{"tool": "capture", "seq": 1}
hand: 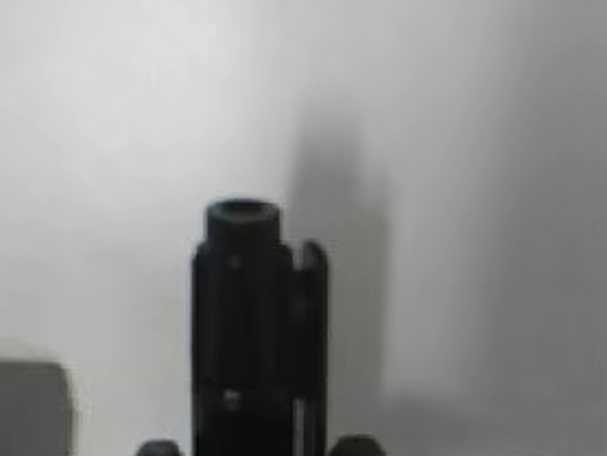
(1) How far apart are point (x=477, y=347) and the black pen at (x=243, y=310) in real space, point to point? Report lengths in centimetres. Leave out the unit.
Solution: 4.5
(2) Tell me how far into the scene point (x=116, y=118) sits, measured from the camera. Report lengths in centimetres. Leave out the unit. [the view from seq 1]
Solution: 12.9
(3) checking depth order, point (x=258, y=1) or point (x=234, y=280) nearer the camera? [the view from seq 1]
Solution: point (x=234, y=280)
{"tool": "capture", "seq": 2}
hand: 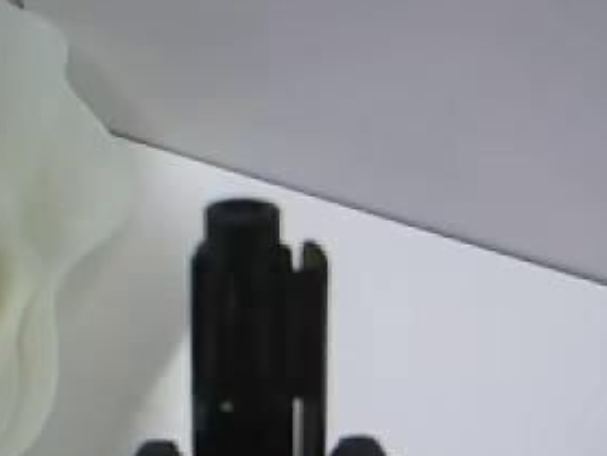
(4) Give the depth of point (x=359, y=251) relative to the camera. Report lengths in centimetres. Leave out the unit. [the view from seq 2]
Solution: 33.5
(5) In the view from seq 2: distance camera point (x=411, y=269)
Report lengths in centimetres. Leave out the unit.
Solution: 32.9
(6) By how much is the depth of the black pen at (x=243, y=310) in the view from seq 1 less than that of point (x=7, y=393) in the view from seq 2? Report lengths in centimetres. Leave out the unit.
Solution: 20.7
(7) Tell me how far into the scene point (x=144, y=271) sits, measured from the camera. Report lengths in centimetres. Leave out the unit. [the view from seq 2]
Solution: 34.1
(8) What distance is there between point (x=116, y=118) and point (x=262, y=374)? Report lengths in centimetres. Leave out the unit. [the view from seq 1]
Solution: 4.2
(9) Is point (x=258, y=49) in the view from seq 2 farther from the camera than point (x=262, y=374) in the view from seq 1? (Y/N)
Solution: Y.
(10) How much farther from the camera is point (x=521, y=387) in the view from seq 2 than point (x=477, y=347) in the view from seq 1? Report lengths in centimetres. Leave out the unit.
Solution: 16.3
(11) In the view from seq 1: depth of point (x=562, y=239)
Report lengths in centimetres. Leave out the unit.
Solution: 13.1
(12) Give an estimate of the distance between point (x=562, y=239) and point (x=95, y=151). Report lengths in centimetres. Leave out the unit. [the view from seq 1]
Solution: 5.8
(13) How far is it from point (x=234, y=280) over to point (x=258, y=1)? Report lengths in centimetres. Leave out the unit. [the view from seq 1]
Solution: 3.9
